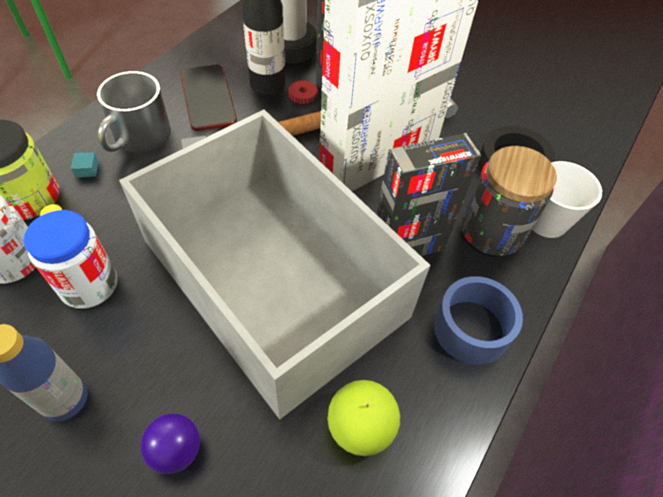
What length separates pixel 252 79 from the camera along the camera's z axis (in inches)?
33.89

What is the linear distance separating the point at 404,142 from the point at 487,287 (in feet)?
0.81

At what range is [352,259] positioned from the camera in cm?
68.1

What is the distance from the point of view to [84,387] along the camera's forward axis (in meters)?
0.58

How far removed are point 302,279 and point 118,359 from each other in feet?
0.77

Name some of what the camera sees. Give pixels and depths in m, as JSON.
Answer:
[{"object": "jar", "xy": [70, 258], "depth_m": 0.562}, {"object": "box", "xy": [427, 190], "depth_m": 0.583}, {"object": "bottle", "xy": [39, 376], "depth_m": 0.485}, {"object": "mug", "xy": [135, 123], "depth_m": 0.743}]

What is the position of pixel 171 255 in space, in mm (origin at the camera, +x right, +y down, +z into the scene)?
(-177, 8, 584)

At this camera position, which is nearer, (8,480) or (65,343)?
(8,480)

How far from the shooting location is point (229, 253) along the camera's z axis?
2.264 feet

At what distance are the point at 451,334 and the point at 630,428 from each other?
37.7cm

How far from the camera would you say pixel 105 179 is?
75.6 cm

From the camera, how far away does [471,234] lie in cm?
70.2

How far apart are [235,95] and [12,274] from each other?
43.1 cm

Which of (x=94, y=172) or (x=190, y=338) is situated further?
(x=94, y=172)

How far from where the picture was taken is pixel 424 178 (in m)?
0.56

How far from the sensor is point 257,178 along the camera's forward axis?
754 millimetres

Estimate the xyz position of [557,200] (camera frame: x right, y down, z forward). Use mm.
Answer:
(319, -69, 747)

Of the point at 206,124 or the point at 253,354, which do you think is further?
the point at 206,124
